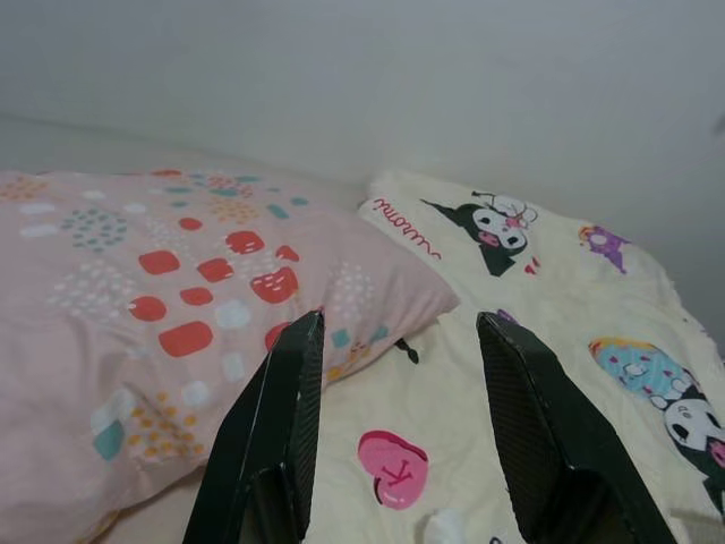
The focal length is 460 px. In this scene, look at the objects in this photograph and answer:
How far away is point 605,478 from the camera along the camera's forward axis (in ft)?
0.216

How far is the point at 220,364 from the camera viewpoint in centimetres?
34.7

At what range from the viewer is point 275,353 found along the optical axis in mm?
90

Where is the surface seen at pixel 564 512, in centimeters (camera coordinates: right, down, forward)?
(3.2, 3.9, 7.2)

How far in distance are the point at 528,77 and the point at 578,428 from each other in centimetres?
90.5

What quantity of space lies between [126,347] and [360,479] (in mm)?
224

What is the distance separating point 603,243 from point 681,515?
1.685 ft

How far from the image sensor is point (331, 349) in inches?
16.30

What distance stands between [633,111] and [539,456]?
39.36 inches

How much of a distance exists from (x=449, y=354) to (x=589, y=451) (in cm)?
50.7

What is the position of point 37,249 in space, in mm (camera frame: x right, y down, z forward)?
(-255, -14, 357)

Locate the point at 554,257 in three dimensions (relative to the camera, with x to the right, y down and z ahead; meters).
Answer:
(0.350, -0.018, 0.837)

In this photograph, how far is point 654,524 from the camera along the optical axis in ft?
0.201

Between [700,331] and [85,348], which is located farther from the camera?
[700,331]

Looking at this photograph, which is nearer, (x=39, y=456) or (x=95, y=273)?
(x=39, y=456)

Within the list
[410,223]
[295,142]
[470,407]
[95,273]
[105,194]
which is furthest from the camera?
[295,142]

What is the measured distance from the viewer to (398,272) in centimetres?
50.0

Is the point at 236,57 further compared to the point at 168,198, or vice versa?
the point at 236,57

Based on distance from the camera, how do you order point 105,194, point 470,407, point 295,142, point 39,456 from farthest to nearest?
point 295,142 → point 470,407 → point 105,194 → point 39,456

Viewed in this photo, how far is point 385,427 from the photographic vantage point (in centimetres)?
45.1

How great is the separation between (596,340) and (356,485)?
482 mm

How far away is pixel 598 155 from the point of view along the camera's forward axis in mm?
928

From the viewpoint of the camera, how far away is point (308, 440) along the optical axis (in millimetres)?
85
